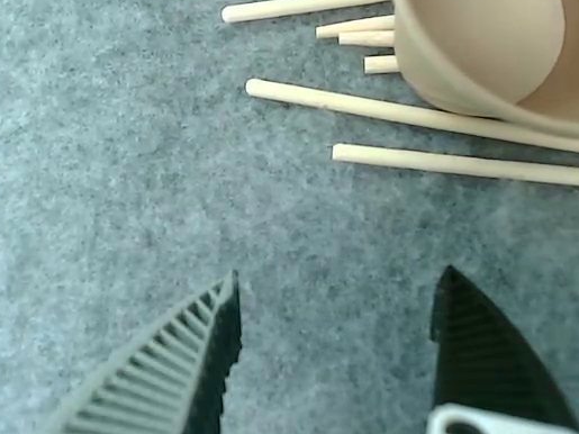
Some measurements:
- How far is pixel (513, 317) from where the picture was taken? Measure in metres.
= 0.152
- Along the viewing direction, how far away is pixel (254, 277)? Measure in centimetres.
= 16.2
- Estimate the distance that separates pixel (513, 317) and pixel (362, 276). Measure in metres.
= 0.046
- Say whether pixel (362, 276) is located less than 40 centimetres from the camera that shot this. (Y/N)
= Y
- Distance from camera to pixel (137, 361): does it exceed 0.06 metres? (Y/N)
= Y
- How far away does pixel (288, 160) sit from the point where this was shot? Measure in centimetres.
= 17.0
